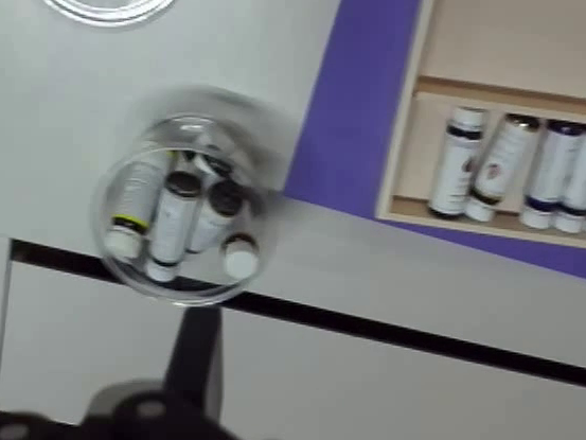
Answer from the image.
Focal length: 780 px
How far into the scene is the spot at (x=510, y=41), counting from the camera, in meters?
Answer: 0.515
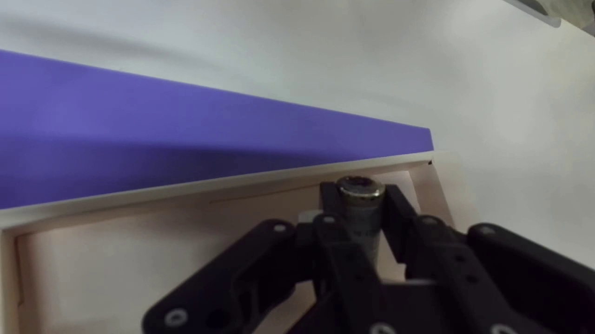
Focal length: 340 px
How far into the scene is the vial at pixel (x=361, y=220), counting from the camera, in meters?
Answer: 0.154
